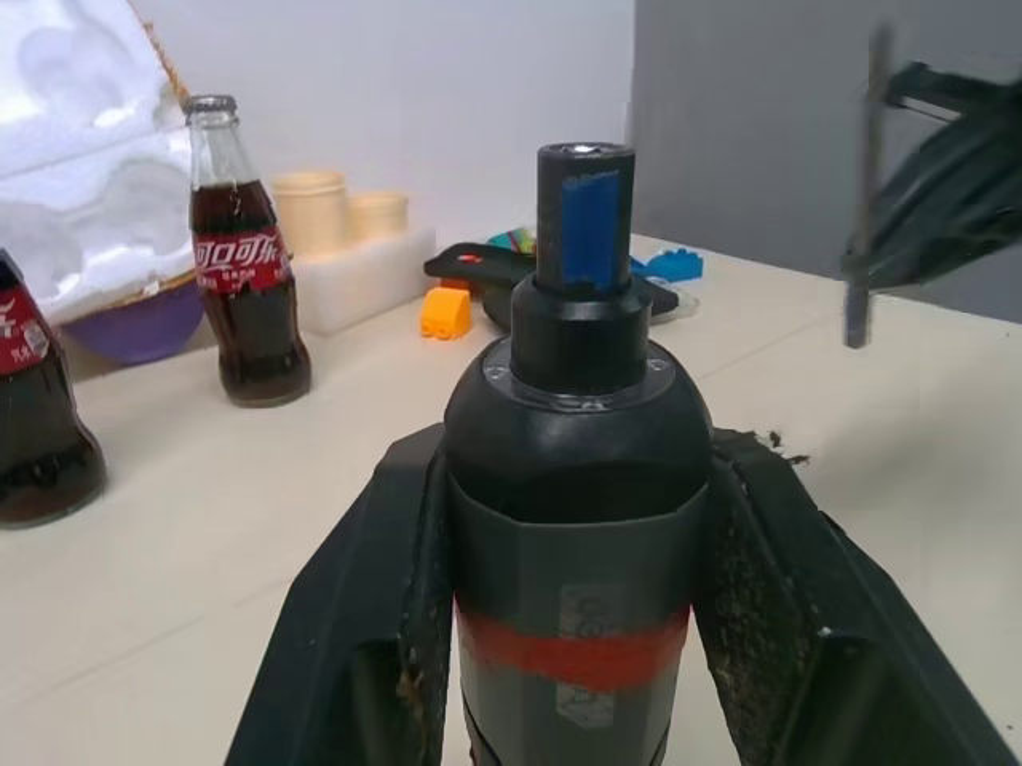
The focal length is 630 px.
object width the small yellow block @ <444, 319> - 4 cm
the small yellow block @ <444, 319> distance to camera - 51 cm
